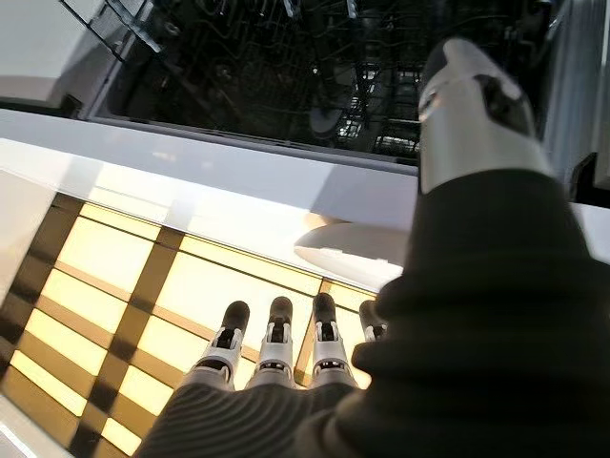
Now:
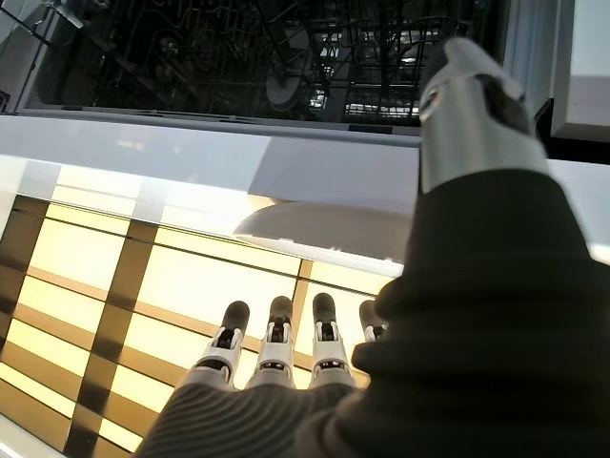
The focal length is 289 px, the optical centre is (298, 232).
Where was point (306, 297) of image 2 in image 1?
hidden
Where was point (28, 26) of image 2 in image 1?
[108, 44]
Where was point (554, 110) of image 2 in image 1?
[597, 164]
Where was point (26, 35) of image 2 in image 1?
[104, 52]
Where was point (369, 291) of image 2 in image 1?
hidden
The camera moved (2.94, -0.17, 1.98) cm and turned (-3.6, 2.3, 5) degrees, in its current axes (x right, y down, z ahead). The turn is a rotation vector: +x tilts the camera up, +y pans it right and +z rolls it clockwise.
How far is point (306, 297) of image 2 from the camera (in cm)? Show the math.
Same point in image 1: hidden, so can't triangulate
Estimated depth ≈ 75.8 cm
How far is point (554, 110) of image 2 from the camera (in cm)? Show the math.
Same point in image 1: (597, 164)
Lens distortion: small
With the camera's turn undone = (597, 164) rotated by (3.6, -2.3, -5) degrees = (572, 123)
Shift in x = 572 - 554 = 18 px
Pixels from centre = 572 - 298 = 274 px
Depth = (focal length * move right - pixels from centre * move ahead) / shift = (289 * 2.94 - 274 * 1.98) / 18 = (849.66 - 542.52) / 18 = 307.14 / 18 = 17.1 cm
